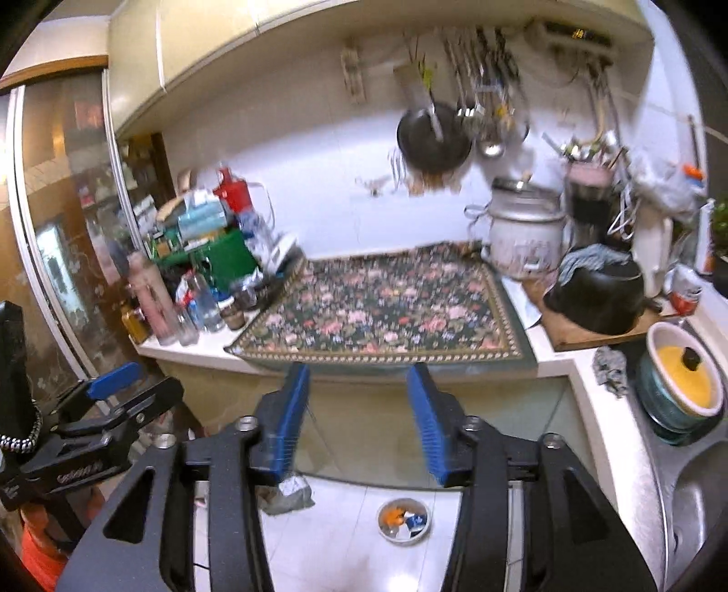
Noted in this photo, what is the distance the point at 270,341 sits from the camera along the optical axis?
0.715 metres

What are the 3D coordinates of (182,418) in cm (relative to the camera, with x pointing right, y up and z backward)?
(-86.4, -58.5, -110.0)

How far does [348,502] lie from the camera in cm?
93.6

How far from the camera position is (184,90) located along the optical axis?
0.626 meters

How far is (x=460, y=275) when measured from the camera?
0.838 metres

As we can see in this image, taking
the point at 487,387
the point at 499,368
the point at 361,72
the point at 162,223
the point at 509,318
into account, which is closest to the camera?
the point at 499,368

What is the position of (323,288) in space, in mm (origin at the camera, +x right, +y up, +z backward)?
(-110, 40, -942)

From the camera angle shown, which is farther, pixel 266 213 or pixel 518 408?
pixel 266 213

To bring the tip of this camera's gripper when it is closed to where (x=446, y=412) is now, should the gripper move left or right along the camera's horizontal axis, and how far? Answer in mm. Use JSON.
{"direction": "right", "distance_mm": 28}

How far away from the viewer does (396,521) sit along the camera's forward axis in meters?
0.751

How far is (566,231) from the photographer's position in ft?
2.468

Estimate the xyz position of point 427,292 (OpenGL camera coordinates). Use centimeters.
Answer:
(20.6, 2.4, -78.8)

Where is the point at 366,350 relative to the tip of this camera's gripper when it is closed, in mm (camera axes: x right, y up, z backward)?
(22, -75, -482)

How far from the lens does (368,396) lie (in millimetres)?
639

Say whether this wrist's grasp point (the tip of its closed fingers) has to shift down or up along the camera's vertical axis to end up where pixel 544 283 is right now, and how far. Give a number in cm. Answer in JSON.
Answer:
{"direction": "up", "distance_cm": 8.1}

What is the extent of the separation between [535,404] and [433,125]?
0.797 metres

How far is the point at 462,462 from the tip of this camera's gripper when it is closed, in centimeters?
7.2

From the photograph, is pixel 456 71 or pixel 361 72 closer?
pixel 456 71

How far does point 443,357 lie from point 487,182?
64.1cm

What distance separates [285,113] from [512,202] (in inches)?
32.27

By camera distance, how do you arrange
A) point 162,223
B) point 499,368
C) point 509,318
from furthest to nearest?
point 162,223
point 509,318
point 499,368

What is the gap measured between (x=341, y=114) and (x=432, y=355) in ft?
2.687

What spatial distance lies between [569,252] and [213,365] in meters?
0.984

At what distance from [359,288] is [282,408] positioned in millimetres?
804

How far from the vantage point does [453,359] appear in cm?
52.9

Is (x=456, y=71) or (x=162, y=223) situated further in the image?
(x=162, y=223)

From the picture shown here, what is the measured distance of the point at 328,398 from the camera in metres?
0.682
